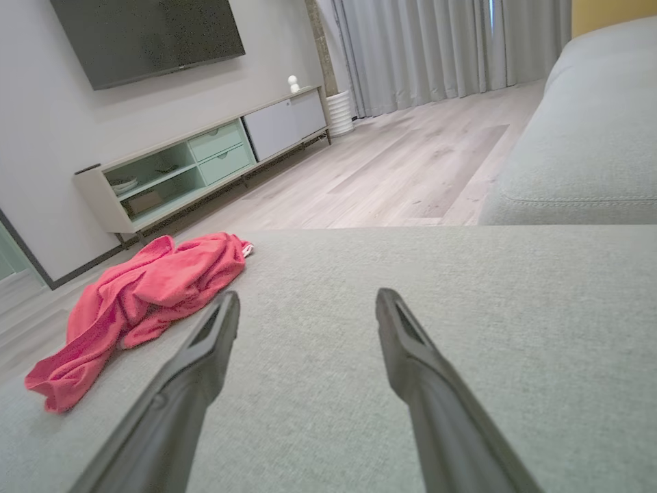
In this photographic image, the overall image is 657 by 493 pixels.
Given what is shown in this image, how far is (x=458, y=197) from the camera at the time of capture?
1.342 metres

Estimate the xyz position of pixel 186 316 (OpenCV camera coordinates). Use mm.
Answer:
(-151, 75, 344)

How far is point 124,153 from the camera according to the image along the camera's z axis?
2.019m

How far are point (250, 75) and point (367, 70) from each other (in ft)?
4.681

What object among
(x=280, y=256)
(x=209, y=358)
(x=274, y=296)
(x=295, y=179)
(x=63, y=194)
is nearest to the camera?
(x=209, y=358)

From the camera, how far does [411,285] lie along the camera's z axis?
0.936ft

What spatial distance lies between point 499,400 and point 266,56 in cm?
322.9

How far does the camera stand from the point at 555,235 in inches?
12.27

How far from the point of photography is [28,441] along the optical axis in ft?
0.840

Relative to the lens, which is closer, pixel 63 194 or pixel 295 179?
pixel 63 194

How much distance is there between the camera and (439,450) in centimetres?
6.4

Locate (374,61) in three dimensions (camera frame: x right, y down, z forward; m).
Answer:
(0.451, -1.855, 3.584)

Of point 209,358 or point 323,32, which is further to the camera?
point 323,32

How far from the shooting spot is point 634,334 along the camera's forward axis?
0.617 ft

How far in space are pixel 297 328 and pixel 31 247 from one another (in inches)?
81.62

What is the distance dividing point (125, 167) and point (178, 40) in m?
0.901

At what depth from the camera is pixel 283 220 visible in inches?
66.26

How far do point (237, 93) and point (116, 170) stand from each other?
1187mm

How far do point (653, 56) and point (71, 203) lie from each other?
7.996 feet

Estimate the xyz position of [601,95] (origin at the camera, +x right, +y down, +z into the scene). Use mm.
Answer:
(534, -295, 705)

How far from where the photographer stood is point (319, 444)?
0.179m

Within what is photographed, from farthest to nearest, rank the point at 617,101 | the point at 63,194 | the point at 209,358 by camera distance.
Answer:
the point at 63,194
the point at 617,101
the point at 209,358
